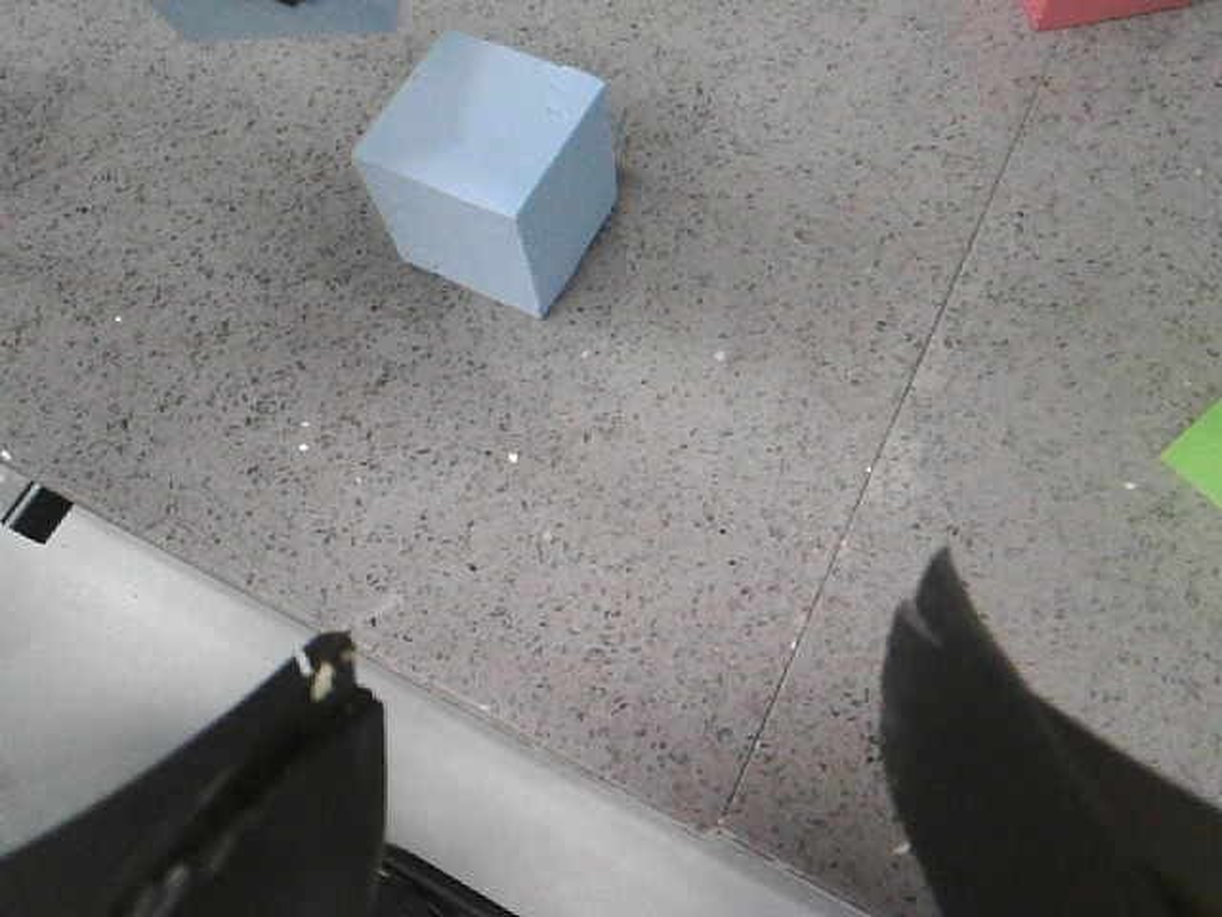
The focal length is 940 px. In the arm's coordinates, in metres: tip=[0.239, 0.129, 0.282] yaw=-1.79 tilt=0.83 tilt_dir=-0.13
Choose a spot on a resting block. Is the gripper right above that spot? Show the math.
Resting block: pixel (485, 163)
Spot straight below the gripper: (689, 821)
Error right in the image ≈ -0.050 m
Error up in the image ≈ 0.186 m
Image right, in the arm's axes = (cos(yaw), sin(yaw)) = (cos(-1.79), sin(-1.79)) = (-0.217, -0.976)
Image up, in the arm's axes = (-sin(yaw), cos(yaw)) = (0.976, -0.217)
Move = error right · image right + error up · image up = -0.050 · (-0.217, -0.976) + 0.186 · (0.976, -0.217) = (0.192, 0.008) m
Target = tip + move = (0.239, 0.129) + (0.192, 0.008) = (0.431, 0.137) m
Length of the move = √(0.192² + 0.008²) = 0.192 m
Lined up (within 0.02 m)? 0.192 ≥ 0.02, so no
